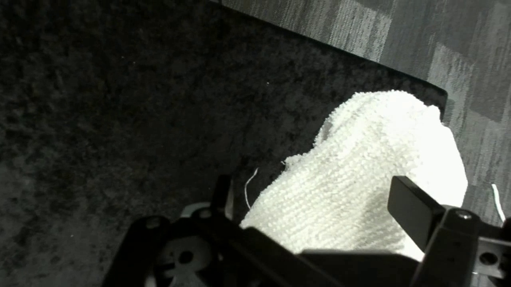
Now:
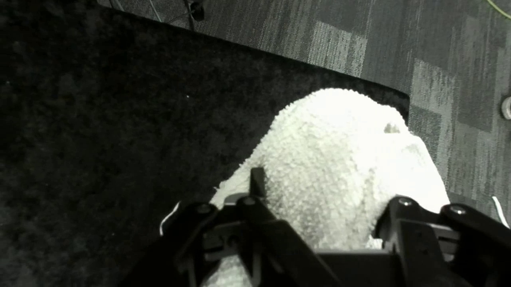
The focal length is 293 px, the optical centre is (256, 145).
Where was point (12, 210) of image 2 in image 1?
[140, 162]
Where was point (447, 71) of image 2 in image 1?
[467, 57]
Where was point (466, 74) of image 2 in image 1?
[486, 62]
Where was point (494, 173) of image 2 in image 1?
[497, 162]
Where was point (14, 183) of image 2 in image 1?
[141, 142]
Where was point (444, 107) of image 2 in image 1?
[459, 94]
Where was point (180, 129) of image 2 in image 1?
[262, 109]
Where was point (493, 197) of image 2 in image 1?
[493, 184]
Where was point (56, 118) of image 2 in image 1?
[171, 94]
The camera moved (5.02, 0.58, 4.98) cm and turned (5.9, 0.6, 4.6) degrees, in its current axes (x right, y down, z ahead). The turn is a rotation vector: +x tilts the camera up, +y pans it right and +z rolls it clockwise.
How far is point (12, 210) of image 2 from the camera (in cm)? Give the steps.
In image 1: (140, 162)
Lens distortion: small
With the camera's turn undone = (140, 162) rotated by (-5.9, -0.6, -4.6) degrees = (138, 202)
Shift in x = 138 − 12 = 126 px
Pixels from centre = 138 − 256 = -118 px
Depth = (focal length × move right − pixels from centre × move ahead) ÷ shift = (293 × 5.02 − (-118) × 4.98) ÷ 126 = (1470.86 − (-587.64)) ÷ 126 = 2058.5 ÷ 126 = 16.3 cm
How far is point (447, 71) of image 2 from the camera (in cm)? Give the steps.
In image 1: (467, 57)
Lens distortion: small
With the camera's turn undone = (467, 57) rotated by (-5.9, -0.6, -4.6) degrees = (450, 74)
Shift in x = 450 − 447 = 3 px, too small to triangulate
Estimated depth ≈ 149.9 cm
